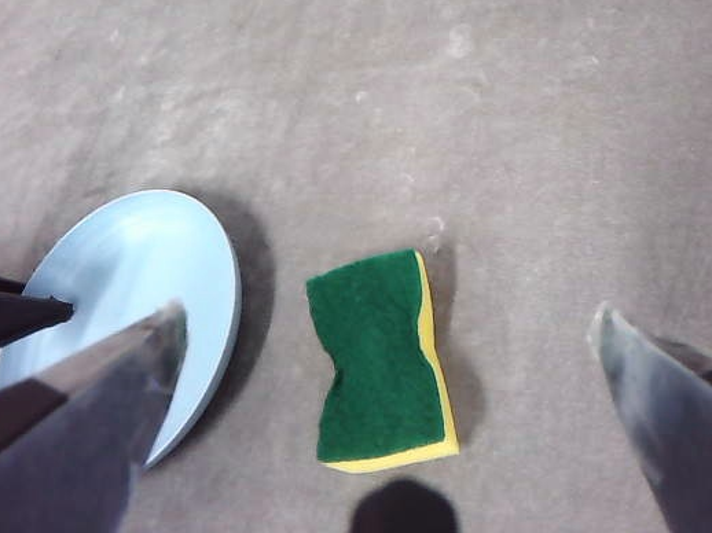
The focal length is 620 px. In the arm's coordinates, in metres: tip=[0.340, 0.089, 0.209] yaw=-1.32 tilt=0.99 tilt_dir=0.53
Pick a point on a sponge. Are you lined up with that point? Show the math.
Sponge: pixel (388, 416)
Spot straight below the gripper: (552, 466)
Error right in the image ≈ -0.068 m
Error up in the image ≈ 0.021 m
Image right, in the arm's axes = (cos(yaw), sin(yaw)) = (cos(-1.32), sin(-1.32)) = (0.248, -0.969)
Image up, in the arm's axes = (-sin(yaw), cos(yaw)) = (0.969, 0.248)
Move = error right * image right + error up * image up = -0.068 * (0.248, -0.969) + 0.021 * (0.969, 0.248) = (0.003, 0.071) m
New position = tip + move = (0.340, 0.089) + (0.003, 0.071) = (0.343, 0.160) m
Length of the move = sqrt(0.003^2 + 0.071^2) = 0.071 m
Lined up (within 0.02 m)? 0.071 >= 0.02, so no
